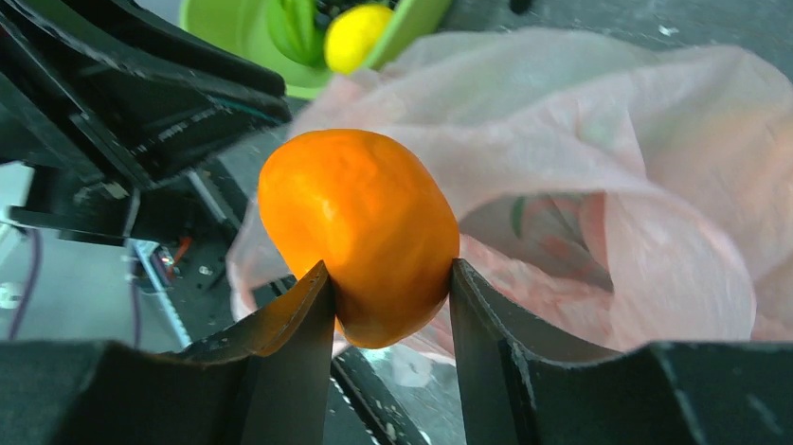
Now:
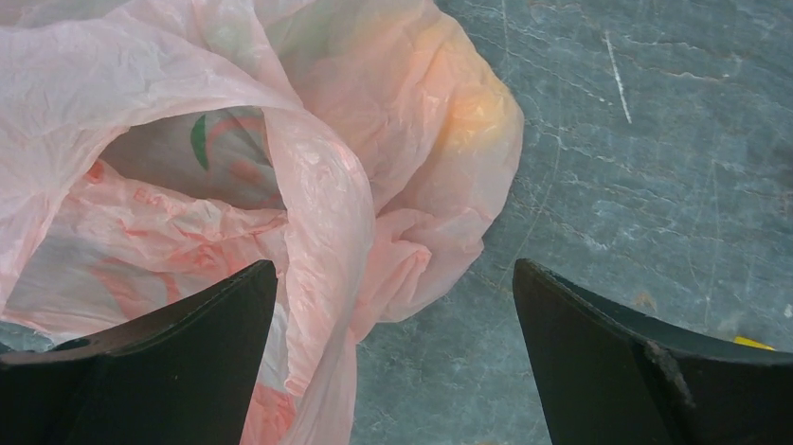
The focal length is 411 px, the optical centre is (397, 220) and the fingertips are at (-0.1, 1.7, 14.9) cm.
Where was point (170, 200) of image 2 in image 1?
[492, 256]
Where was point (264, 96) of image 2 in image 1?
[632, 183]
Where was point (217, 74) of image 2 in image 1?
[596, 164]
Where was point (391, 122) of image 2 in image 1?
[745, 215]
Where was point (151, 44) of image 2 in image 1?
[550, 139]
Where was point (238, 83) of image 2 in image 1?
[612, 172]
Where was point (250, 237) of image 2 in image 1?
[550, 303]
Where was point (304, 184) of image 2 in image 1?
[641, 261]
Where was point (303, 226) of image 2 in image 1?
[635, 303]
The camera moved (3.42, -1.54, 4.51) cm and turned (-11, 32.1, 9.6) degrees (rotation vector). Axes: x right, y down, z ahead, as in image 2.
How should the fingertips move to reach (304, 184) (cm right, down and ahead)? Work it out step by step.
Same point in image 1: (641, 261)
Lens distortion: small
With the camera's turn undone = (641, 261) rotated by (11, -32.1, -9.6) degrees = (384, 162)
Disparity in x = 384 - 304 = 80 px
Pixels from centre = 384 - 397 = -13 px
Depth = (focal length · move right - pixels from centre · move ahead) / disparity = (411 · 3.42 - (-13) · 4.51) / 80 = (1405.62 - (-58.63)) / 80 = 1464.25 / 80 = 18.3 cm
Right of the camera = (x - centre x) · depth / focal length = (304 - 397) · 18.3 / 411 = -4.1 cm
Down from the camera = (y - centre y) · depth / focal length = (184 - 220) · 18.3 / 411 = -1.6 cm
From the fingertips = (right, down, depth) - fingertips = (-4.1, -1.6, 18.3) - (-0.1, 1.7, 14.9) = (-4.0, -3.3, 3.4) cm
Between the fingers? no
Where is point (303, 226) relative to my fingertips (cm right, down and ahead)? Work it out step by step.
Same point in image 1: (635, 303)
Lens distortion: small
With the camera's turn undone = (635, 303) rotated by (11, -32.1, -9.6) degrees = (384, 199)
Disparity in x = 384 - 303 = 81 px
Pixels from centre = 384 - 397 = -13 px
Depth = (focal length · move right - pixels from centre · move ahead) / disparity = (411 · 3.42 - (-13) · 4.51) / 81 = (1405.62 - (-58.63)) / 81 = 1464.25 / 81 = 18.1 cm
Right of the camera = (x - centre x) · depth / focal length = (303 - 397) · 18.1 / 411 = -4.1 cm
Down from the camera = (y - centre y) · depth / focal length = (226 - 220) · 18.1 / 411 = 0.3 cm
From the fingertips = (right, down, depth) - fingertips = (-4.1, 0.3, 18.1) - (-0.1, 1.7, 14.9) = (-4.0, -1.4, 3.2) cm
Between the fingers? no
